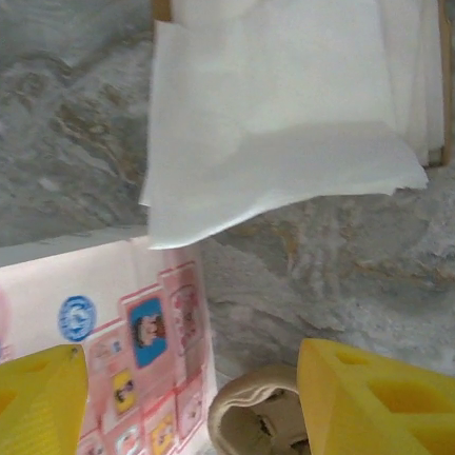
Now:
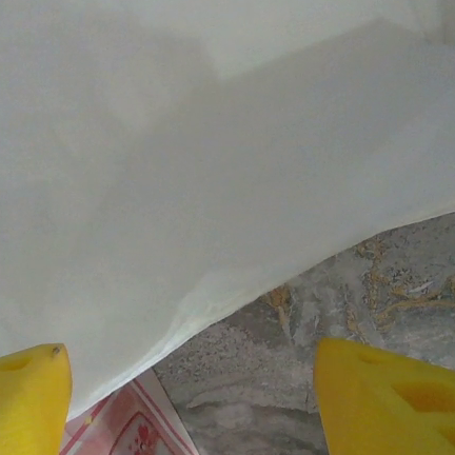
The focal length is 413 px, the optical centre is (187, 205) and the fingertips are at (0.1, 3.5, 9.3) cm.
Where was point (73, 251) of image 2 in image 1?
[205, 178]
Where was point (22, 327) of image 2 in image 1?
[172, 204]
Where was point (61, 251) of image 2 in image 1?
[199, 177]
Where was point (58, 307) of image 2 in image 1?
[192, 199]
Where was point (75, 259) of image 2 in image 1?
[205, 182]
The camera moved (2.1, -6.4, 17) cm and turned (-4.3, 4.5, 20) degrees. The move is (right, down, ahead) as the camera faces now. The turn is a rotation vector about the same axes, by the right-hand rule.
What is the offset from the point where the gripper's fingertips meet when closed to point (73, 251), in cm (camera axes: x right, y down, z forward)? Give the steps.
In image 1: (205, 178)
Lens distortion: small
With the camera's turn undone = (205, 178) rotated by (4.3, -4.5, -20) degrees = (157, 148)
Shift in y = 148 − 251 = -103 px
Pixels from centre = 148 − 205 = -57 px
Depth = (focal length × move down − pixels from centre × move ahead) ÷ shift = (413 × (-6.4) − (-57) × 17) ÷ (-103) = (-2643.2 − (-969)) ÷ (-103) = -1674.2 ÷ (-103) = 16.3 cm
Right of the camera = (x − centre x) × depth ÷ focal length = (73 − 187) × 16.3 ÷ 413 = -4.5 cm
Down from the camera = (y − centre y) × depth ÷ focal length = (251 − 205) × 16.3 ÷ 413 = 1.8 cm
Offset = (right, down, depth) − fingertips = (-4.5, 1.8, 16.3) − (0.1, 3.5, 9.3) = (-4.6, -1.7, 7.0) cm
Would the fingertips close on that exact spot? no
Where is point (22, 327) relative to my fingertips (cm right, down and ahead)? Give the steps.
In image 1: (172, 204)
Lens distortion: small
With the camera's turn undone = (172, 204) rotated by (4.3, -4.5, -20) degrees = (135, 184)
Shift in y = 184 − 327 = -143 px
Pixels from centre = 184 − 205 = -21 px
Depth = (focal length × move down − pixels from centre × move ahead) ÷ shift = (413 × (-6.4) − (-21) × 17) ÷ (-143) = (-2643.2 − (-357)) ÷ (-143) = -2286.2 ÷ (-143) = 16.0 cm
Right of the camera = (x − centre x) × depth ÷ focal length = (22 − 187) × 16.0 ÷ 413 = -6.4 cm
Down from the camera = (y − centre y) × depth ÷ focal length = (327 − 205) × 16.0 ÷ 413 = 4.7 cm
Offset = (right, down, depth) − fingertips = (-6.4, 4.7, 16.0) − (0.1, 3.5, 9.3) = (-6.5, 1.2, 6.7) cm
Would the fingertips close on that exact spot? no
